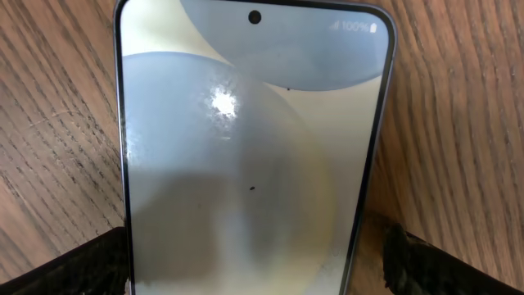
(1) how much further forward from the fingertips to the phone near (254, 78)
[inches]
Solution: 0.3
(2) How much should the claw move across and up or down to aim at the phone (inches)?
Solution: 0.1 to the left, 2.2 up
